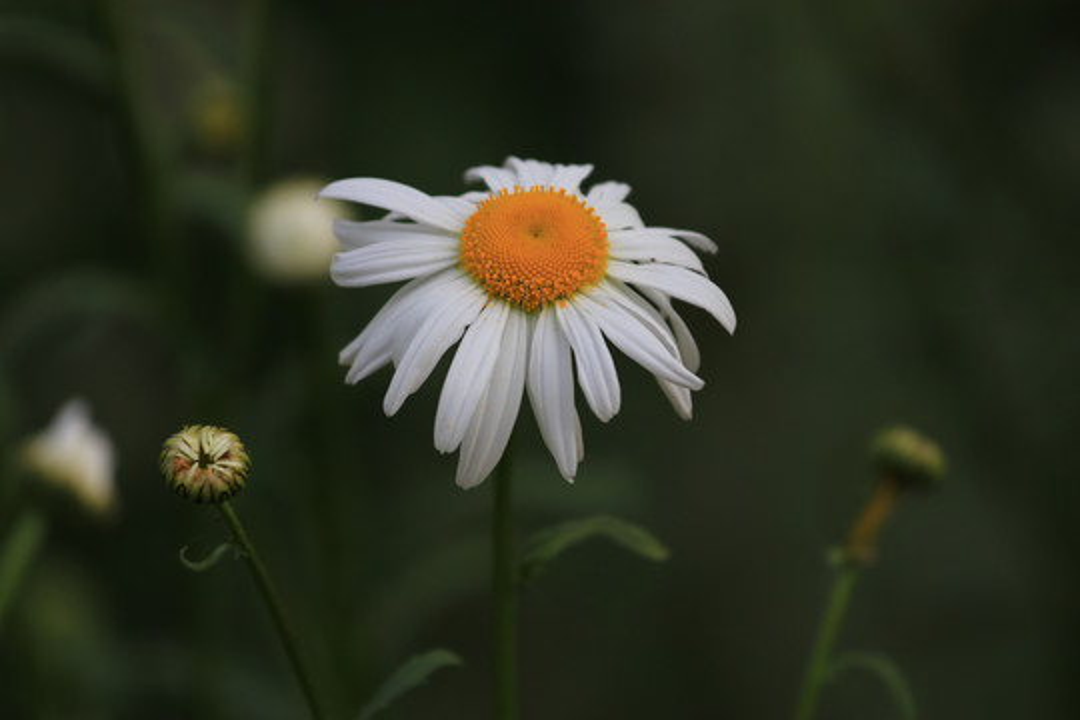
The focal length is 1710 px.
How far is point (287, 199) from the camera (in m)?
0.336
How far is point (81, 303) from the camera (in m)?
0.315
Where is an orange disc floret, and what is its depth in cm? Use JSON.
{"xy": [535, 247], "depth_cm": 21.6}
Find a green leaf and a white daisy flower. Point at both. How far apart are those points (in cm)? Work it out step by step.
Green leaf: at (583, 533), depth ≈ 21.6 cm
White daisy flower: at (521, 303), depth ≈ 21.7 cm
Offset across the image ≈ 3.0 cm
Depth offset = 21.7 - 21.6 = 0.1 cm
Distance = √(offset across the image² + depth offset²) = √(3.0² + 0.1²) = 3.0 cm
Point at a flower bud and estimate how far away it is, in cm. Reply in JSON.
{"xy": [75, 457], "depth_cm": 28.3}
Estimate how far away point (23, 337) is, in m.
0.315
